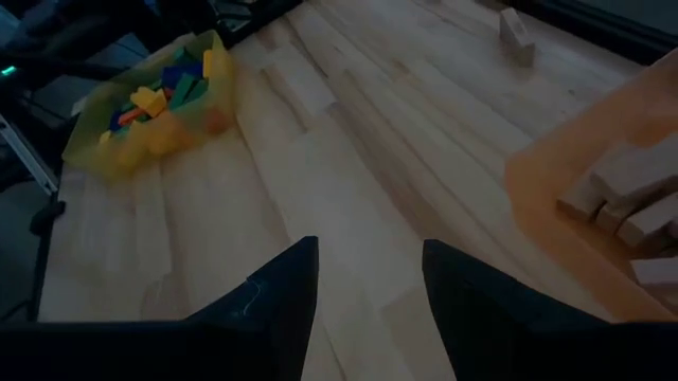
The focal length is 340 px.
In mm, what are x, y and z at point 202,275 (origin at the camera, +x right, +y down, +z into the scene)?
(-152, 90, 373)

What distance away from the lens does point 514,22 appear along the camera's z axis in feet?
1.26

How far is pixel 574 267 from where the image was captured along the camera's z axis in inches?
10.02

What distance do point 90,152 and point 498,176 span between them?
1.779 feet

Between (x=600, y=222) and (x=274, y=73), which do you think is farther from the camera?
(x=274, y=73)

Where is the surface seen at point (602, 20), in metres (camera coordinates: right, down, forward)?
(0.273, -0.181, 0.359)

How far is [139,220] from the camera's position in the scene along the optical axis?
1.514ft

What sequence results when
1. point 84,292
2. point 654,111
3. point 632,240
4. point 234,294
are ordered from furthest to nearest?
point 84,292 → point 654,111 → point 632,240 → point 234,294

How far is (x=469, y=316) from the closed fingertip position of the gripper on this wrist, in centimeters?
3.9

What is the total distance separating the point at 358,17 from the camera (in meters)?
0.55

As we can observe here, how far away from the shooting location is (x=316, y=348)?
0.29m

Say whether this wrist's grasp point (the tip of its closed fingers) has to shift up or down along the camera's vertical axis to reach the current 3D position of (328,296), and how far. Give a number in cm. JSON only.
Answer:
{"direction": "down", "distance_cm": 7.6}

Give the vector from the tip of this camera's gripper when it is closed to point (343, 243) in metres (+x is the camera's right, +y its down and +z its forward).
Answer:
(-0.009, 0.031, 0.226)

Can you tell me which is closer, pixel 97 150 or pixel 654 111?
pixel 654 111

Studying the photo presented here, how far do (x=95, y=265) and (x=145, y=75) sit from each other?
0.33m

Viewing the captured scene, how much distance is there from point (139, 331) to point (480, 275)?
0.222 feet

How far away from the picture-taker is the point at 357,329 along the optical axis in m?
0.29

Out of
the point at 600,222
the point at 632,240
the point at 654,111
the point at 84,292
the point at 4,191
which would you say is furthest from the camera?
the point at 4,191

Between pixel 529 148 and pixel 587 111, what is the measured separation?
0.06 m

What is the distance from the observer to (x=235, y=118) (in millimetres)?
516

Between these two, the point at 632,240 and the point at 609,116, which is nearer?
the point at 632,240

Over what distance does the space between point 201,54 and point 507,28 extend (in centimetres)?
46.0

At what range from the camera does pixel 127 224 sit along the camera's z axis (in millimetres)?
466

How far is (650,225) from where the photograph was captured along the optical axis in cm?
21.8

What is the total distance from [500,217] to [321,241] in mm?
167

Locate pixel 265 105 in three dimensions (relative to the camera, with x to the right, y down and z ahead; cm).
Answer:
(-11.4, -12.9, 50.7)

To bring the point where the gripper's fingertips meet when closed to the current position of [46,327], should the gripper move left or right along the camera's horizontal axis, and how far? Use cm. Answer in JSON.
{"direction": "left", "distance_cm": 4.1}
